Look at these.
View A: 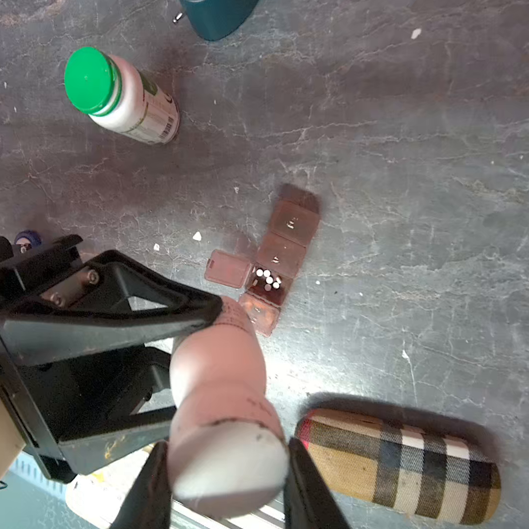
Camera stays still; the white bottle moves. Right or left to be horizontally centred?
right
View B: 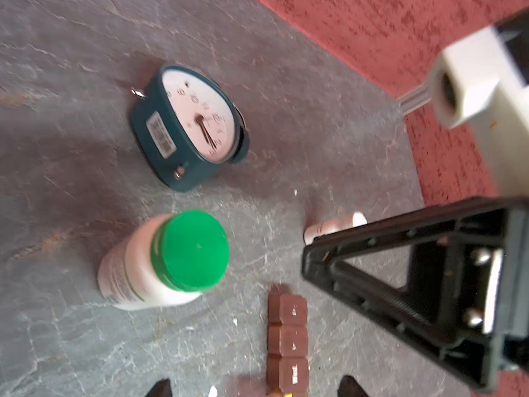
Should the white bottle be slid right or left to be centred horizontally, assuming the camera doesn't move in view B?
right
